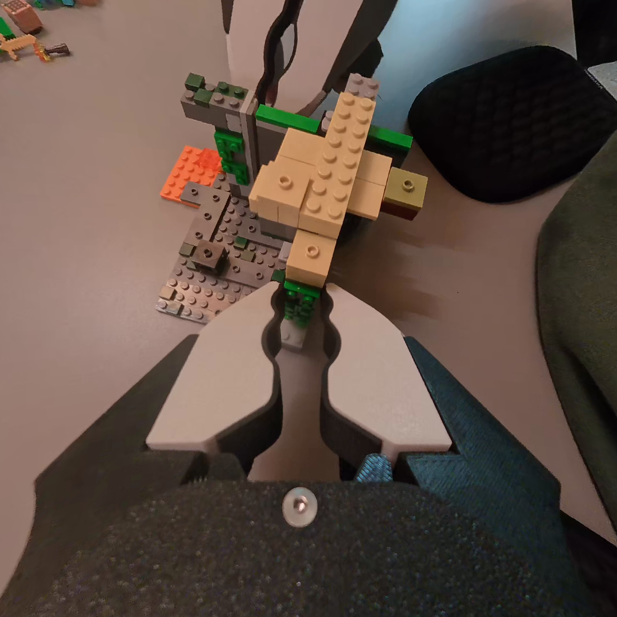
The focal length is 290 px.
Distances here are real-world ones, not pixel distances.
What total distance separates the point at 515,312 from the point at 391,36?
290mm

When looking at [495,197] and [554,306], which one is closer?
[554,306]

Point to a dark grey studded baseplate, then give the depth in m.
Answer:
[199,287], 0.193 m

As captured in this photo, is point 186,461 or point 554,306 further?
point 554,306

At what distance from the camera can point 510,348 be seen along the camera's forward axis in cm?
20.1

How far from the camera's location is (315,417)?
0.177 m

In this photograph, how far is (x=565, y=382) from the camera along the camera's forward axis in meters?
0.188

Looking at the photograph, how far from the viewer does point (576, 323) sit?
0.181 metres

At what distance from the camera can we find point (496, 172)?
223mm

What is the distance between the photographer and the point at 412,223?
22.4 cm

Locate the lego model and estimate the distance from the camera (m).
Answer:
[318, 171], 0.111 m

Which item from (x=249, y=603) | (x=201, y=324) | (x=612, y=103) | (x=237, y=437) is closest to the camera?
(x=249, y=603)

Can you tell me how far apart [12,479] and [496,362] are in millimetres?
294

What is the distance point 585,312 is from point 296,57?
0.224m

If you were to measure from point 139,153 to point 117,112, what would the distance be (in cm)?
4.5

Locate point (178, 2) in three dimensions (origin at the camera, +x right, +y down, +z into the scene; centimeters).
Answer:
(-12.4, -29.1, 27.4)

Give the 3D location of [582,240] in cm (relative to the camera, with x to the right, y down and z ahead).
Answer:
(17.7, -4.3, 18.9)

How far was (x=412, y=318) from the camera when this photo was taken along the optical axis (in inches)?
7.93

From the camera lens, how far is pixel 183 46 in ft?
0.846
